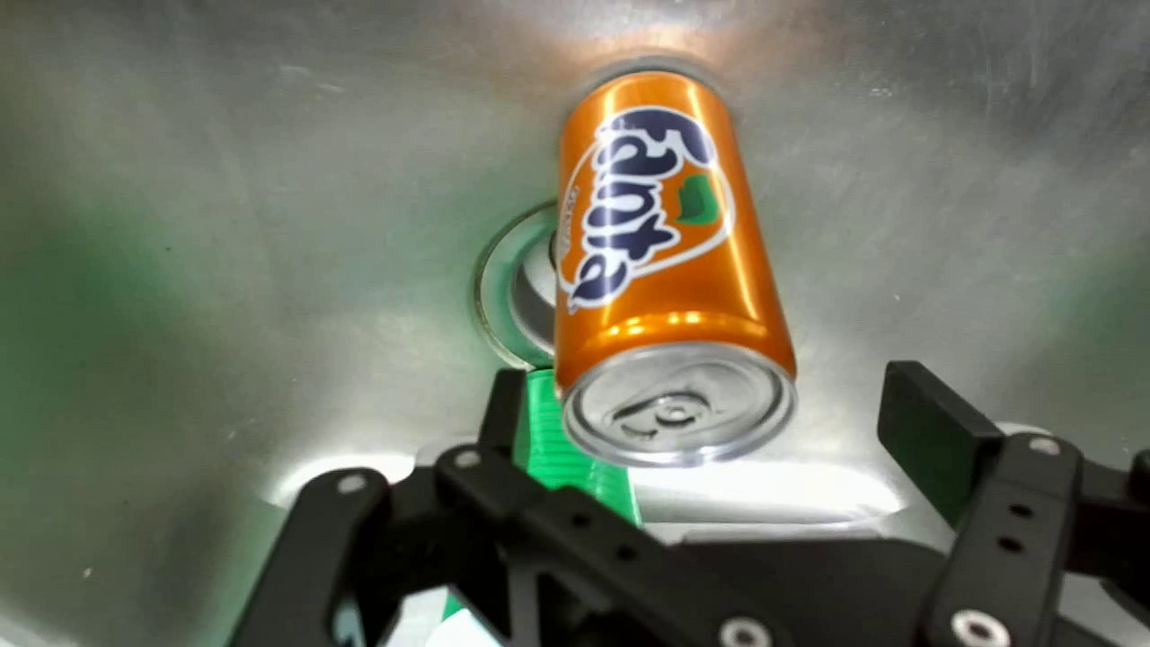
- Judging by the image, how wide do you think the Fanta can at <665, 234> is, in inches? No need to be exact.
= 2
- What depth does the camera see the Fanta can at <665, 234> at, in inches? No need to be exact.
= 6
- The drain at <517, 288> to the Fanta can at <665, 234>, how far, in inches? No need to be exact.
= 5
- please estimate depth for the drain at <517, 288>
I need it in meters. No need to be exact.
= 0.28
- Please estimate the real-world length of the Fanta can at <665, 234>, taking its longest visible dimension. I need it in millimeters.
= 114
